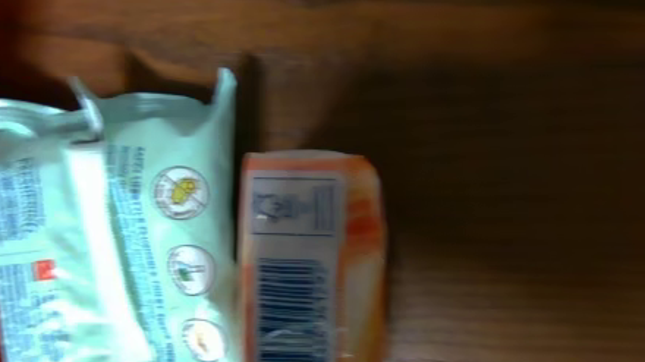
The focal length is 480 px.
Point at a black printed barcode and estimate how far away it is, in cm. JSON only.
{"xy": [293, 298], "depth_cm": 9.0}
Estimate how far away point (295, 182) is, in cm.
8.8
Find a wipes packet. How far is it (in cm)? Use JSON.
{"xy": [314, 239], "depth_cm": 8.8}
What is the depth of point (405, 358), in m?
0.140
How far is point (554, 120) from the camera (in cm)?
12.6
